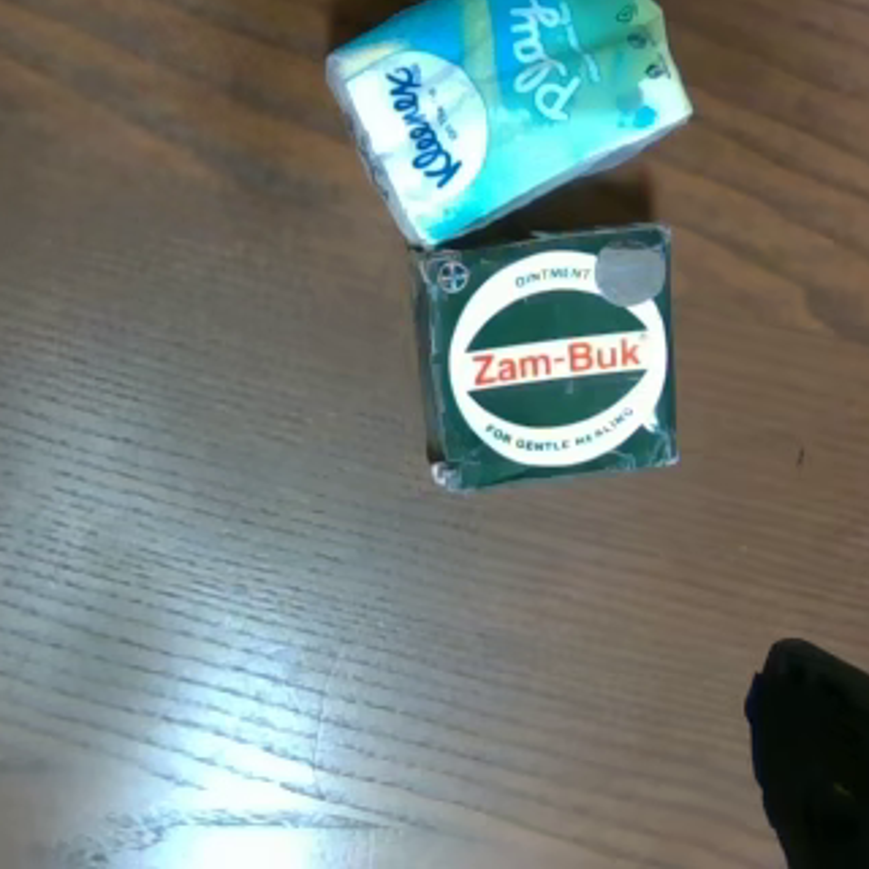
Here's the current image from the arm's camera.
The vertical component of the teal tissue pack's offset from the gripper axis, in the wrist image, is 1.7in up.
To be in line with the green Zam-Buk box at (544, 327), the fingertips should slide 2.3in to the right.
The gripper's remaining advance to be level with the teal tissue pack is 5.6in.
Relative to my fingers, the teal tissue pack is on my right.
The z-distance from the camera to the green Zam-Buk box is 8.8in.
